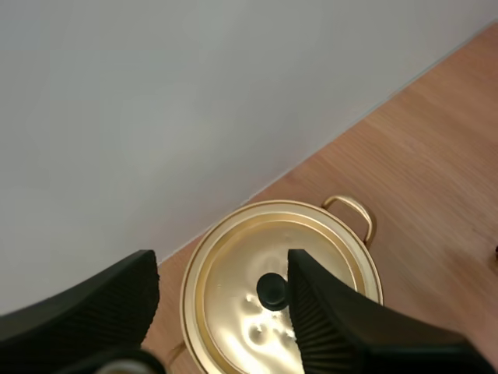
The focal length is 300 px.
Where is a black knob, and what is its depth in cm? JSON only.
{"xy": [272, 286], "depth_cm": 23.2}
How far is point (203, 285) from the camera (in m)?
0.263
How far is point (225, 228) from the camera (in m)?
0.279
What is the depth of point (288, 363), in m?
0.234
